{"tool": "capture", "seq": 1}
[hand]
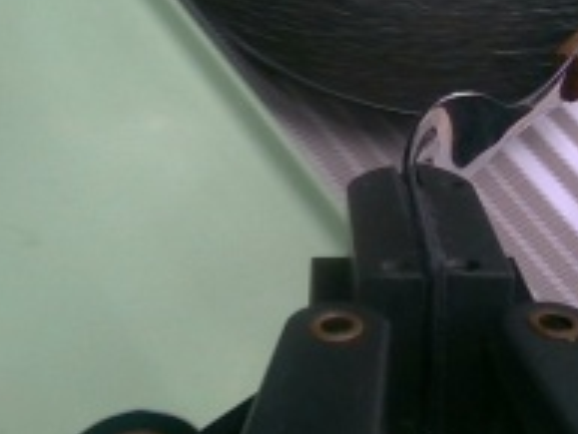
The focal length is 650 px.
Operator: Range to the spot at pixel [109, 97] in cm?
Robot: Approximately 24.5 cm
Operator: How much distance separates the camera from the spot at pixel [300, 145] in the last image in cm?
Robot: Approximately 24.9 cm
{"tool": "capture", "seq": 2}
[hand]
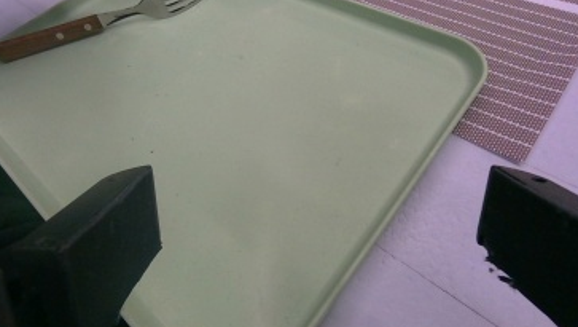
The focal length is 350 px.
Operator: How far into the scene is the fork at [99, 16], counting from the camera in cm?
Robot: Approximately 32.1 cm
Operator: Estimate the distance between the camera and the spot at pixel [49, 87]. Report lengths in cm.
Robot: Approximately 28.9 cm
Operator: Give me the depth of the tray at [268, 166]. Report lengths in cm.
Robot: Approximately 21.8 cm
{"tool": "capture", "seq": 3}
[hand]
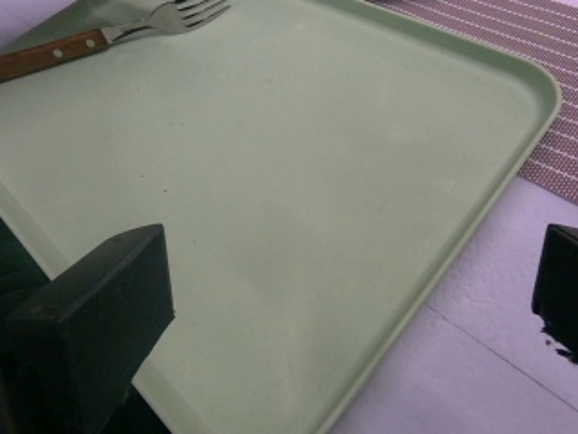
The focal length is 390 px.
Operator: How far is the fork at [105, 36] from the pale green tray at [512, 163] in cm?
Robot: Approximately 31.3 cm
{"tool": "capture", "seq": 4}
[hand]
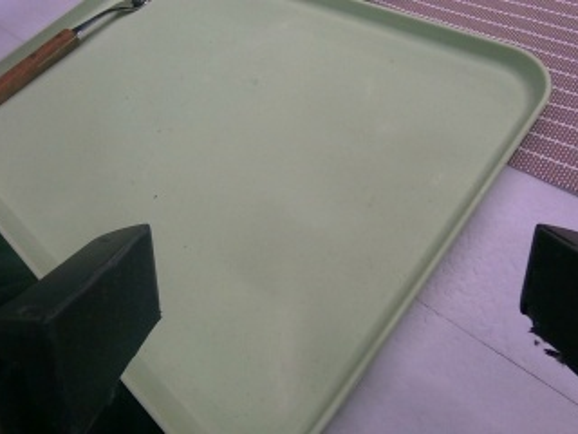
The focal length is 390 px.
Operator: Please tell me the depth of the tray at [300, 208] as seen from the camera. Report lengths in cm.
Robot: Approximately 21.2 cm
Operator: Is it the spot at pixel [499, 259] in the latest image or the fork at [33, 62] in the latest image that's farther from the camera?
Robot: The fork at [33, 62] in the latest image
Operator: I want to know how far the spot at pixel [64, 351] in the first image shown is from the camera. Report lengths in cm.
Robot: Approximately 19.9 cm
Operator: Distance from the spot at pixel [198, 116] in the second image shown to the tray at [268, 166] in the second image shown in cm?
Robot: Approximately 7.0 cm
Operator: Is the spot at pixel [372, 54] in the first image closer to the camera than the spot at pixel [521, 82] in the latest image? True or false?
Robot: False
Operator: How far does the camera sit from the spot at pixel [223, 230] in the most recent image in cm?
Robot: Approximately 21.5 cm
